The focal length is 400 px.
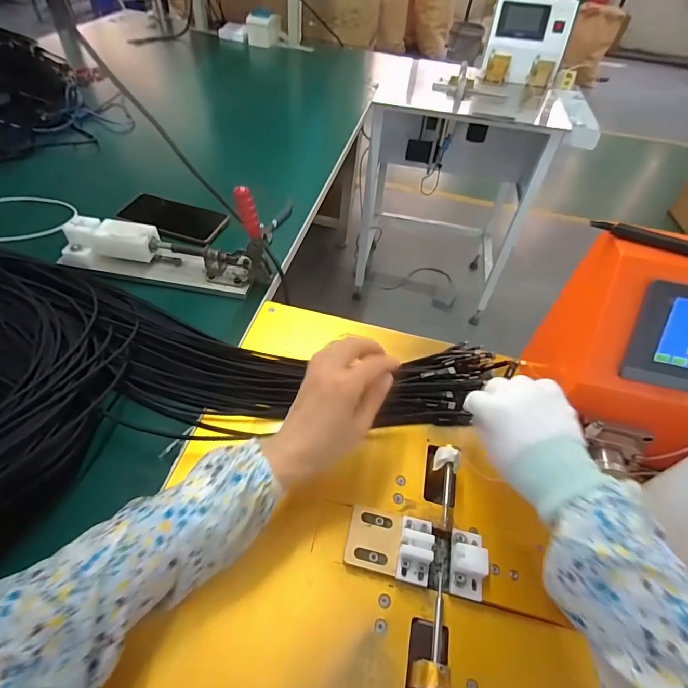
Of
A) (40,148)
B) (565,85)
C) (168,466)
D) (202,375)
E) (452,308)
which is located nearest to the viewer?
(168,466)

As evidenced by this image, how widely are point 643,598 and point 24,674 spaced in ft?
1.163

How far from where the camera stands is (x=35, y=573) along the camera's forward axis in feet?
0.790

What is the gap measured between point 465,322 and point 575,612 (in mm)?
1393

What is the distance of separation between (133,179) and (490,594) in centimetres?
102.3

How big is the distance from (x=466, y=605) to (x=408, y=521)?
0.248 feet

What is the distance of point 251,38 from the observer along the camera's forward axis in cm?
127.4

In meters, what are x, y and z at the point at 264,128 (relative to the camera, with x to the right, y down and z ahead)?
(-0.305, -0.825, 1.518)

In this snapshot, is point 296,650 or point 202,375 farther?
point 202,375

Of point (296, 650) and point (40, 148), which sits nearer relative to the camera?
point (296, 650)

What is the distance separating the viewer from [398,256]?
183.8cm

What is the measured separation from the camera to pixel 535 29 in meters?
1.140

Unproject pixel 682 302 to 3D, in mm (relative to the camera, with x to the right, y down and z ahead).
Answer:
(276, -34, 323)

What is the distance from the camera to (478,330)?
5.136 ft

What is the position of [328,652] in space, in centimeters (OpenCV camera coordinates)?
(-1.2, 23.2, 29.9)

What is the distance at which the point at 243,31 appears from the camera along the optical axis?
4.261 feet

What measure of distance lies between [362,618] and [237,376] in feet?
0.846

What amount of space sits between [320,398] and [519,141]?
2.105 m

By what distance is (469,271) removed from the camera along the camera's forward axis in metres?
1.834

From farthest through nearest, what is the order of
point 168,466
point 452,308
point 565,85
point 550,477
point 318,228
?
point 318,228 → point 452,308 → point 565,85 → point 168,466 → point 550,477

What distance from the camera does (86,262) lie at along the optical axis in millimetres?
527

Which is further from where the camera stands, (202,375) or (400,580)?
(202,375)

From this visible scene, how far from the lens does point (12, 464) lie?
0.311 m
